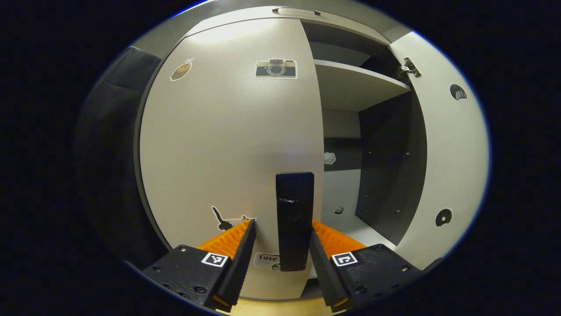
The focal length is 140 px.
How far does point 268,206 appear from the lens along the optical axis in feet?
0.462

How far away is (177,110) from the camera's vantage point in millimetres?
128

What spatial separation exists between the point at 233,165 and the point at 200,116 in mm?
72

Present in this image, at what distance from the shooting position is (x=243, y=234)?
0.110 metres

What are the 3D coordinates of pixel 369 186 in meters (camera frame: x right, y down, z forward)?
(0.301, 0.102, 0.398)

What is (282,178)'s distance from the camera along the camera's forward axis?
0.108 metres

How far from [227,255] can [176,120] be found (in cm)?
16.8

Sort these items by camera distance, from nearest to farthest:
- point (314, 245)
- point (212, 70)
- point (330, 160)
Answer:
point (314, 245) < point (212, 70) < point (330, 160)

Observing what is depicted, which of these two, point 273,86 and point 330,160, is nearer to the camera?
point 273,86

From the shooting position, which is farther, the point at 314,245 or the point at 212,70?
the point at 212,70

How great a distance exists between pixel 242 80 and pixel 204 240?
0.239m

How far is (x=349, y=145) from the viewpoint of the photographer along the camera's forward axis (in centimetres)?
44.3

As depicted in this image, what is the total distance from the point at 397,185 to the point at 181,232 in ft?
1.522

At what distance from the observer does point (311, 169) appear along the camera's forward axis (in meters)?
0.138

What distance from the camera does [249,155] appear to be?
0.135 m

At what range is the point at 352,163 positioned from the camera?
0.450 meters

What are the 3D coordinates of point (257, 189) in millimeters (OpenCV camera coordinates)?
(-23, 34, 139)

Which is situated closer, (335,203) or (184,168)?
(184,168)

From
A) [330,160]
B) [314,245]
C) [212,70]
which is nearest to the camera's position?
[314,245]

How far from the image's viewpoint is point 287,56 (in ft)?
0.411

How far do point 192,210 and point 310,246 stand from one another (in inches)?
5.69

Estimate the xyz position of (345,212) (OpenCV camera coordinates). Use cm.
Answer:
(25.8, 23.5, 47.5)

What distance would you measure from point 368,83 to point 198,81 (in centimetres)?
29.3
